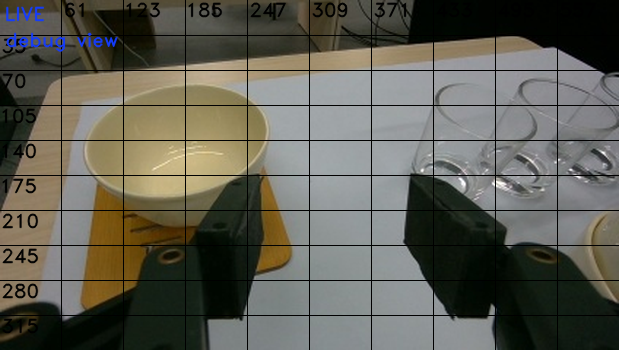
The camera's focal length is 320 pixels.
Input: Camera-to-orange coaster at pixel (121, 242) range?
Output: 0.231m.
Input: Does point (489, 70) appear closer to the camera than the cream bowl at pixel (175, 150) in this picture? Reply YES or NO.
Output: NO.
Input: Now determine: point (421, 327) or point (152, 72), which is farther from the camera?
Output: Point (152, 72).
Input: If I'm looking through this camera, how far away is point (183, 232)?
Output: 0.239m.
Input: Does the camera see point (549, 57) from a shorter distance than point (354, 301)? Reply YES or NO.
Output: NO.
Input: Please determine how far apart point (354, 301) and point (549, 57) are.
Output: 0.545m.
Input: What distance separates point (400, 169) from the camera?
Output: 0.308m.
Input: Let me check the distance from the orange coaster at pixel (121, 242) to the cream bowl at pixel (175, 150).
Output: 0.085m.
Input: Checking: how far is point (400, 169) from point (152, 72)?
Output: 0.358m.
